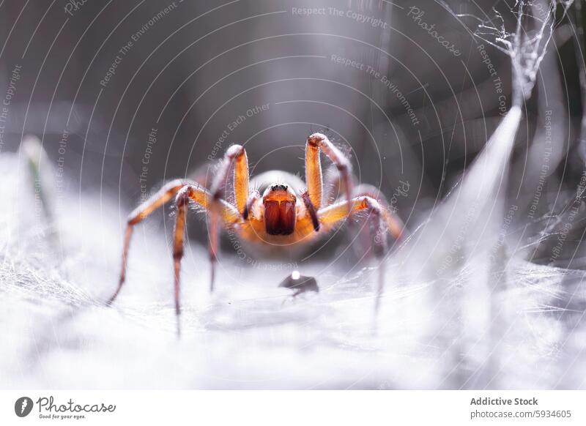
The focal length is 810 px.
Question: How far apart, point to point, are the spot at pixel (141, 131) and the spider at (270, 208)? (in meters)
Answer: 0.014 m.

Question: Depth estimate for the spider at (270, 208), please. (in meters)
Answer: 0.074 m.

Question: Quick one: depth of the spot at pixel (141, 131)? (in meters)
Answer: 0.074 m.

